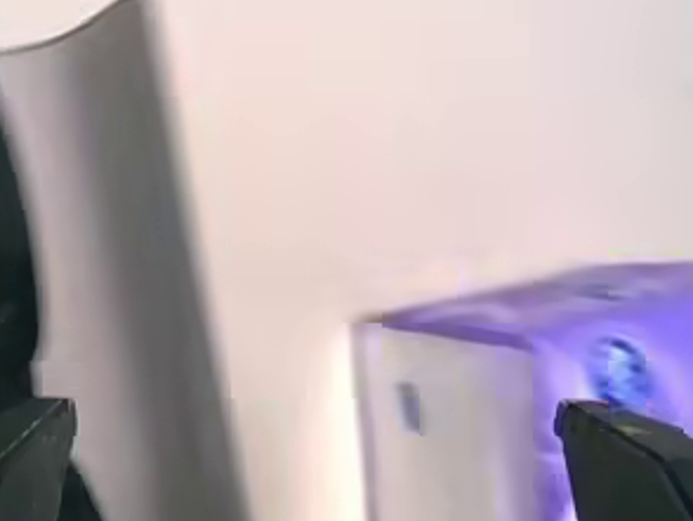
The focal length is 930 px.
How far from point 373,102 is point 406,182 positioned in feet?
0.09

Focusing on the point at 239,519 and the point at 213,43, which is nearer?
the point at 239,519

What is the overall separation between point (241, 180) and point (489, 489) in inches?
3.99

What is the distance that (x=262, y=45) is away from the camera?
0.25 m

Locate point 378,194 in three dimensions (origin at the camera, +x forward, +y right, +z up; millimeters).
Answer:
(276, 9, 19)

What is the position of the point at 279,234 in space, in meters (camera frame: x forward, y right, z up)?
(0.250, -0.018, 0.007)

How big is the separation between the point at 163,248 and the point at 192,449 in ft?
0.14

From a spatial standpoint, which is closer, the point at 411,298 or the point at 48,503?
the point at 48,503

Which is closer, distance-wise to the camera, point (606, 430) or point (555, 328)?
point (606, 430)

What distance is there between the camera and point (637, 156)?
1.216 feet

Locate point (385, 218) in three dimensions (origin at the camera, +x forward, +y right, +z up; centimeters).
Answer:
(27.7, 1.1, 1.2)

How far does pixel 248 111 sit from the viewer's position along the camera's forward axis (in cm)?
24.3

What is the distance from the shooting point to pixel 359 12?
0.27 m

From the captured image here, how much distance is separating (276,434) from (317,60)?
0.10 meters

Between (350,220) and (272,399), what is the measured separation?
5.6cm

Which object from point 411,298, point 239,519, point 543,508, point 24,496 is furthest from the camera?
point 411,298

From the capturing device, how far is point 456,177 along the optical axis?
0.30 m

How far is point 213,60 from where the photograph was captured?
0.773 feet

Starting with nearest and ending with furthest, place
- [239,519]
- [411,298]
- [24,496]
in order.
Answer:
[24,496]
[239,519]
[411,298]

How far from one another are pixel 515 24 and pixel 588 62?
0.04 meters

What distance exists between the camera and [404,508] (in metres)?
0.26

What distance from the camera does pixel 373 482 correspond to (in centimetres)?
26.6

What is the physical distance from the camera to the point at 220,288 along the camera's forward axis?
0.774ft
